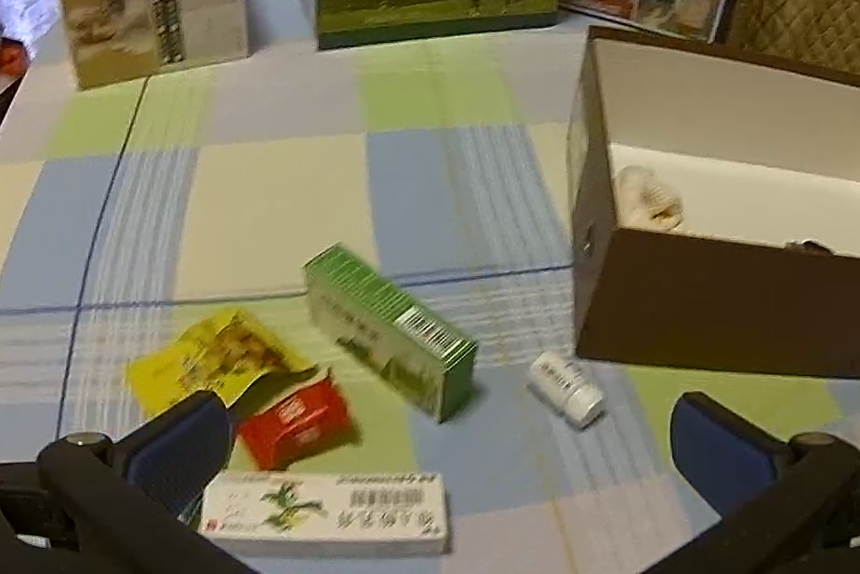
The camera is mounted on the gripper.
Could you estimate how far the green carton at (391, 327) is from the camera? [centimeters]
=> approximately 38 centimeters
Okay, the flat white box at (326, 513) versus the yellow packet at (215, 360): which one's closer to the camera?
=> the flat white box
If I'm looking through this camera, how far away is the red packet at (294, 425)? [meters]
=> approximately 0.36 meters
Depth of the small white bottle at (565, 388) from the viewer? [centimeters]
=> approximately 40 centimeters
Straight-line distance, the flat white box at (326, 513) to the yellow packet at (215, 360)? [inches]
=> approximately 5 inches
